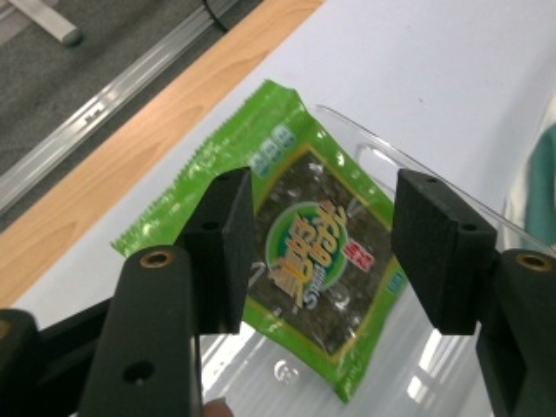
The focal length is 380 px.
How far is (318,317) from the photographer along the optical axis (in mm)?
211

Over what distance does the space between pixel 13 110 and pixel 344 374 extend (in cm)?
129.3

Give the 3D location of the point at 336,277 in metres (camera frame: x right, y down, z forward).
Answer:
(0.034, 0.039, 0.214)

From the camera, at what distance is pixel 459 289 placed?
0.080 metres

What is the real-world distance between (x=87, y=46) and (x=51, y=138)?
13.21 inches

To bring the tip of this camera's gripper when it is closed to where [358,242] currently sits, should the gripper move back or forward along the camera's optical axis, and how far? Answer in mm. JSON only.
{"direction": "forward", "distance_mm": 111}

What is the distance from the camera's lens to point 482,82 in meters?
0.307

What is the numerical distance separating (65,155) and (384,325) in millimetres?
1091

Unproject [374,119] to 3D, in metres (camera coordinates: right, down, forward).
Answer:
(0.078, -0.072, 0.300)

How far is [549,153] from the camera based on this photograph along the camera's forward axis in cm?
24.4

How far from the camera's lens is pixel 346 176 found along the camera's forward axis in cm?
21.3

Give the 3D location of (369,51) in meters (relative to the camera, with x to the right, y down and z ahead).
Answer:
(0.080, -0.138, 0.325)

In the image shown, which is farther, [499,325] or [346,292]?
[346,292]

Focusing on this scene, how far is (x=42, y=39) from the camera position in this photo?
1237 mm

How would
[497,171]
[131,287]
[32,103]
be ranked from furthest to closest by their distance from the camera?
[32,103] > [497,171] > [131,287]

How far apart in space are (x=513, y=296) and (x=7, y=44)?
1567 mm

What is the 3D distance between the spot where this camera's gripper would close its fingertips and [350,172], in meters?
0.111

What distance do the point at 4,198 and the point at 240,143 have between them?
1.115 meters

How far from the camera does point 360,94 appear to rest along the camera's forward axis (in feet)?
1.014

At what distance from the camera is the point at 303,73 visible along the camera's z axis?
0.320 m

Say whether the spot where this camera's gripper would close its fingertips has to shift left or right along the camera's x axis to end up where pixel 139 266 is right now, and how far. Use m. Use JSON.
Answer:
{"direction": "left", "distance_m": 0.038}

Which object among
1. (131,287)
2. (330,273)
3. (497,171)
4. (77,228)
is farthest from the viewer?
(77,228)

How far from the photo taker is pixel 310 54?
1.073 feet

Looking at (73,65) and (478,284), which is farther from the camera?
(73,65)

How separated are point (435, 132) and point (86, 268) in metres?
0.281

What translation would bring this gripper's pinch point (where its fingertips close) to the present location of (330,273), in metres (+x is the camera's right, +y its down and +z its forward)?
(0.020, 0.042, 0.106)

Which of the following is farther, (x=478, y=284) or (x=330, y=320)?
(x=330, y=320)
